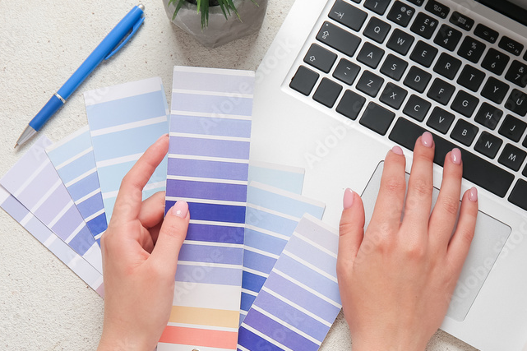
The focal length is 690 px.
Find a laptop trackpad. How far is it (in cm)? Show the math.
Position in the image: (474, 259)
Edges: (372, 173), (487, 275)
Size in pixels = √((487 - 372)² + (275 - 173)²) = 154 px
True size ≈ 11.0 cm
Depth = focal length × true size / size in pixels = 690 × 11.0 / 154 = 49.3 cm
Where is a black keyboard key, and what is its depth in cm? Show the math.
Position in the image: (469, 159)
Edges: (392, 127), (509, 186)
Size in pixels = √((509 - 392)² + (186 - 127)²) = 131 px
True size ≈ 9.3 cm
Depth = focal length × true size / size in pixels = 690 × 9.3 / 131 = 49.0 cm
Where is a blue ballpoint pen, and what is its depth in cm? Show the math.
Position in the image: (86, 68)
Edges: (16, 145), (142, 6)
Size in pixels = √((142 - 16)² + (145 - 6)²) = 188 px
True size ≈ 14.6 cm
Depth = focal length × true size / size in pixels = 690 × 14.6 / 188 = 53.6 cm
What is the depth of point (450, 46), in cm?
49.5
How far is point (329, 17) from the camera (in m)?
0.50
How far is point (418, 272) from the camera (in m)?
0.50
